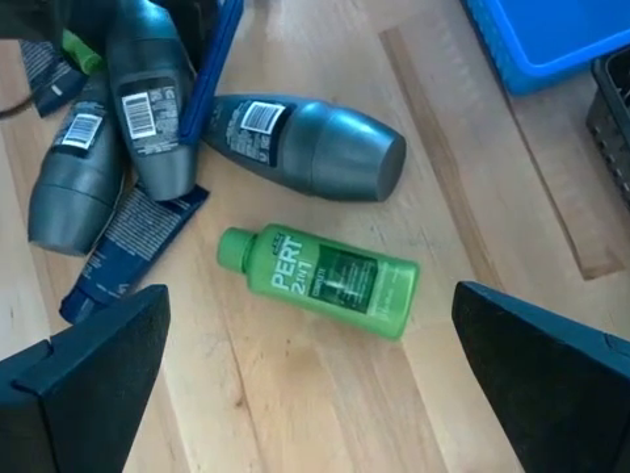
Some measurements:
[request] Viewed in portrait after a clockwise quarter-turn, does the blue basket at x=547, y=37 lie toward the top or bottom?
[reply] bottom
[request] In a horizontally flipped, selfie-style version of this photo, is the blue basket at x=547, y=37 on the right or left?
[reply] left
